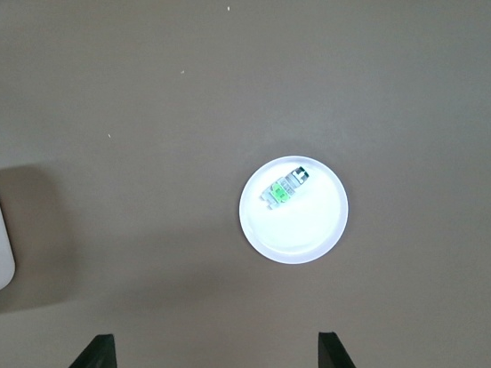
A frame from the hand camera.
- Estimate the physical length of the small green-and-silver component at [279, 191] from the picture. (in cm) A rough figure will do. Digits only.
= 8
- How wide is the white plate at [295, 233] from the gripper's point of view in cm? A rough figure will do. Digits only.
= 18
